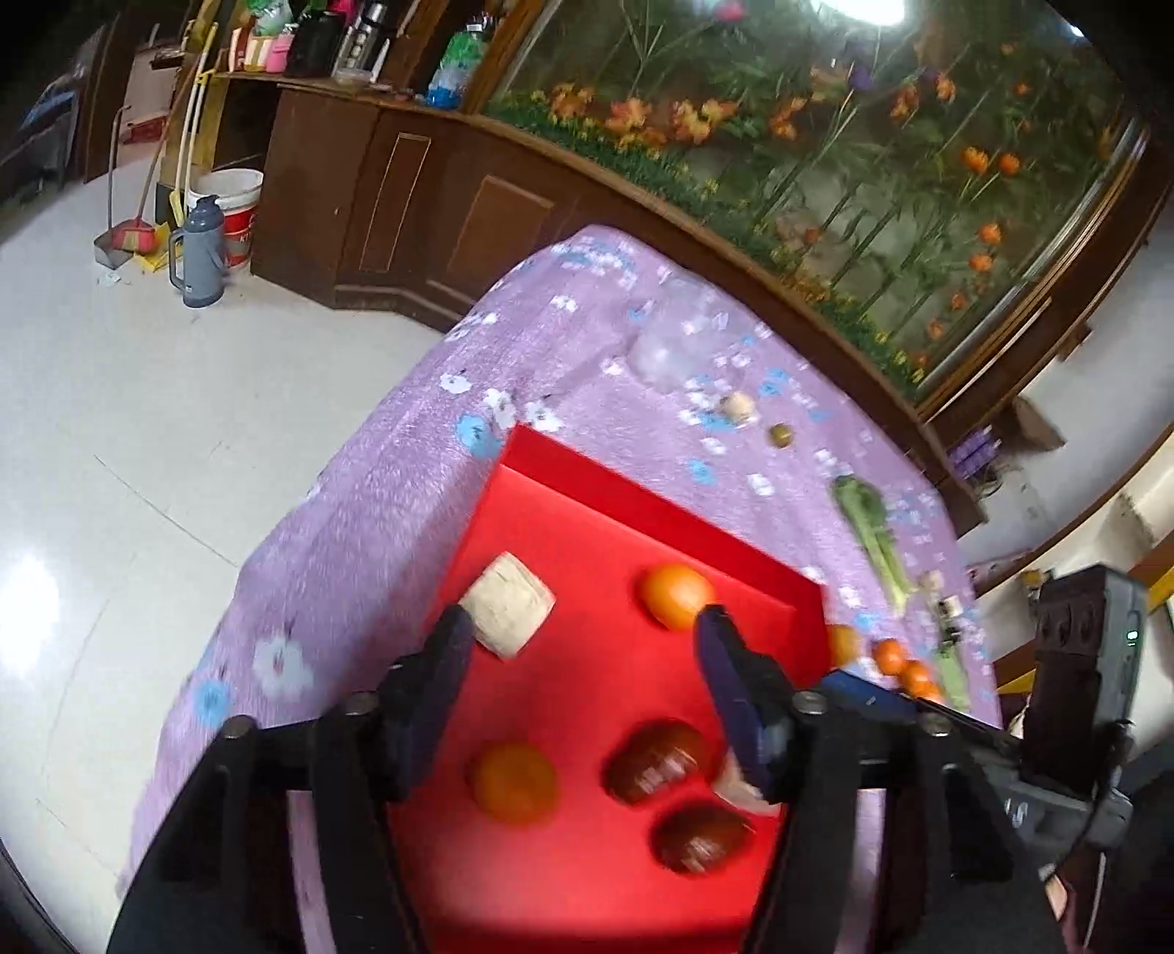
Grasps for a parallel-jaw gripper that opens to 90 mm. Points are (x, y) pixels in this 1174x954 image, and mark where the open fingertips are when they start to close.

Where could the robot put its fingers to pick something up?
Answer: [[587, 836], [690, 702]]

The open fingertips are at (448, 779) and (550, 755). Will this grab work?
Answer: Yes

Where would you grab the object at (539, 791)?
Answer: [[506, 717], [507, 849]]

